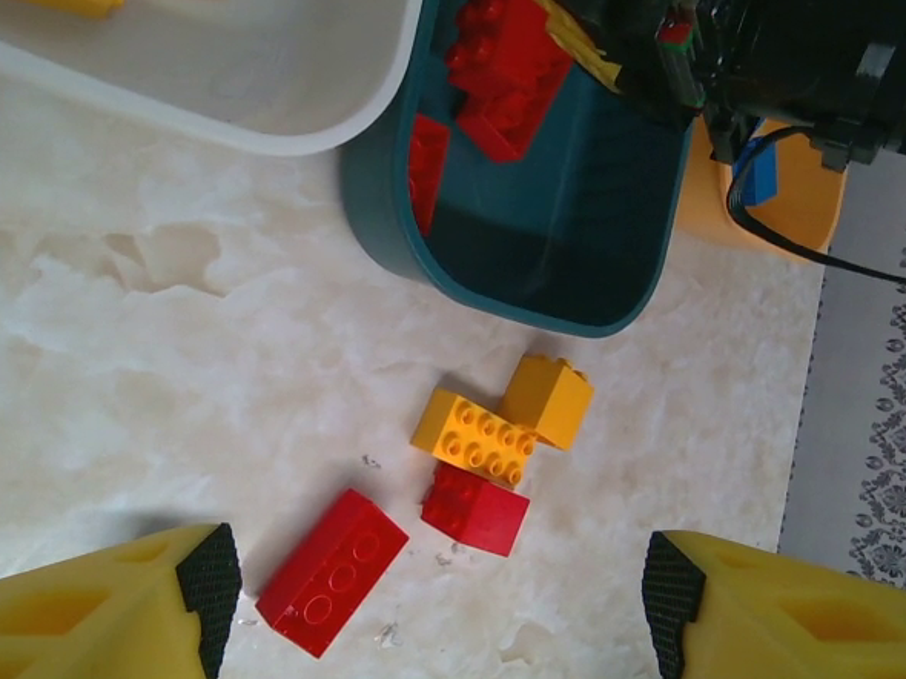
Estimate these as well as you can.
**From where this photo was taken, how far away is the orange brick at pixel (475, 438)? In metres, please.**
0.301

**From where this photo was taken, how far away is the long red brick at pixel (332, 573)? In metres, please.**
0.258

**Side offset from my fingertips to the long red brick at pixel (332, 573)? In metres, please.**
left 0.046

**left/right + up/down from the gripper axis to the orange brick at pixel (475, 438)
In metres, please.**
right 0.017, down 0.106

